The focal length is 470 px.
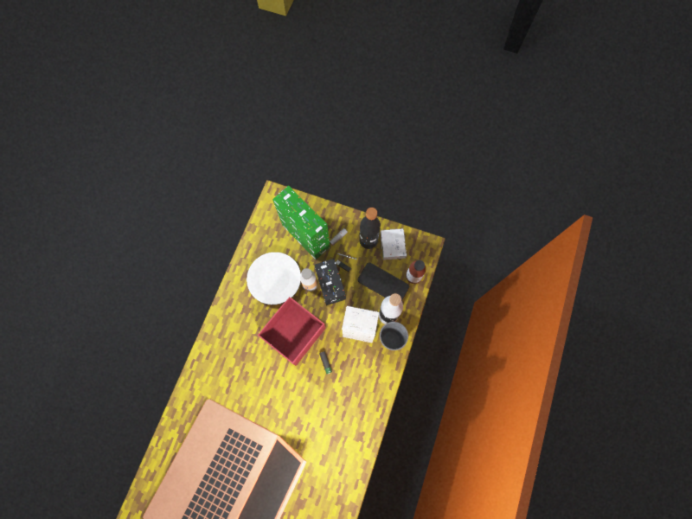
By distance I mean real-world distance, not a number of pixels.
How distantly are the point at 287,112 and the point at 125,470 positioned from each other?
1.78 m

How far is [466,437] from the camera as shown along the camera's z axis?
1484 millimetres

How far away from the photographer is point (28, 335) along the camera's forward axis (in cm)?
207.8

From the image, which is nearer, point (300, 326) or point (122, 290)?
point (300, 326)

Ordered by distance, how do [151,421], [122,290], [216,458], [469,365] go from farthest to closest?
1. [122,290]
2. [151,421]
3. [469,365]
4. [216,458]

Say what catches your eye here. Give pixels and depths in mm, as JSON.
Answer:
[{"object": "cup", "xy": [394, 336], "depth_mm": 1420}, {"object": "bin", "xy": [292, 330], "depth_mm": 1428}, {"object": "bottle", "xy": [308, 279], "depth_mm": 1362}, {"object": "box", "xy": [302, 222], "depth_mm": 1310}]

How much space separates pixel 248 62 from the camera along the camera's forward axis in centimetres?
248.4

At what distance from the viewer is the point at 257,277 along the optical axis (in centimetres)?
147.3

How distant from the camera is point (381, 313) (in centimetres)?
136.2

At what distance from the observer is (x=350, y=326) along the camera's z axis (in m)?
1.26

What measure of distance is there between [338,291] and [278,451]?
46.9 centimetres

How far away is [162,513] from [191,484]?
4.02 inches

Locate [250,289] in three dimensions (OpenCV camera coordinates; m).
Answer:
(-0.294, 0.092, 1.449)

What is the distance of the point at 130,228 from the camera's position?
2.22 meters

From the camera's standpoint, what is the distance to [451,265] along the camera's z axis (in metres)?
2.15

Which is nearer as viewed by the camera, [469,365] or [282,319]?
[282,319]

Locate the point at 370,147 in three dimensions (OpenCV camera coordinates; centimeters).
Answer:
(12.2, -55.5, 233.3)

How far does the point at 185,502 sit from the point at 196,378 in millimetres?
331
